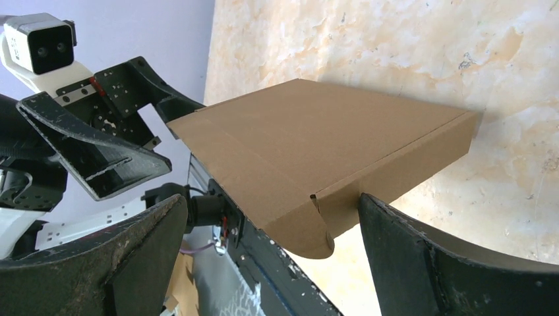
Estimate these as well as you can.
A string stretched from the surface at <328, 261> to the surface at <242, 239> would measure 23.3 cm.
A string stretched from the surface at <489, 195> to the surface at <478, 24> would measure 12.2 cm.
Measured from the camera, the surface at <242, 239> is 52.4 cm away.
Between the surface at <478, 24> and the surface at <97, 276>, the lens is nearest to the surface at <97, 276>.
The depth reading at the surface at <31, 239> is 48.1 cm.
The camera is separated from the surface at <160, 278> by 11.4 cm.
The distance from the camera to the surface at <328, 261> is 33.0 cm.
